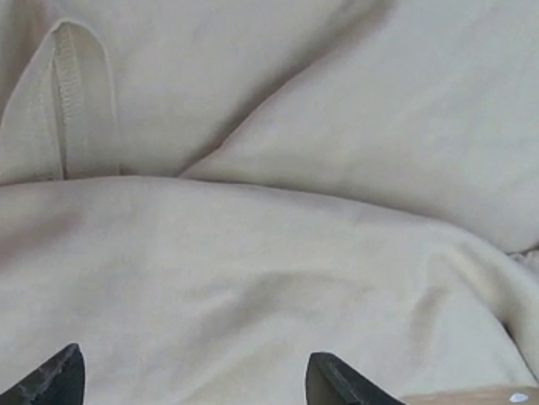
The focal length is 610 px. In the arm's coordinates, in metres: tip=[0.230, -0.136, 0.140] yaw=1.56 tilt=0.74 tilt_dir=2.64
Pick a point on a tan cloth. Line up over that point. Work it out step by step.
Tan cloth: pixel (436, 65)
Where the gripper would land: (84, 263)
Gap right in the image ≈ 0.182 m
Gap up in the image ≈ 0.089 m
Image right, in the arm's axes = (cos(yaw), sin(yaw)) = (cos(1.56), sin(1.56)) = (0.011, 1.000)
Image up, in the arm's axes = (-sin(yaw), cos(yaw)) = (-1.000, 0.011)
Move = gap right × image right + gap up × image up = 0.182 × (0.011, 1.000) + 0.089 × (-1.000, 0.011) = (-0.087, 0.183) m
New position = tip + move = (0.230, -0.136) + (-0.087, 0.183) = (0.143, 0.047) m
Distance to move = √((-0.087)² + 0.183²) = 0.203 m
Lined up before moving (within 0.02 m)? 0.203 ≥ 0.02, so no
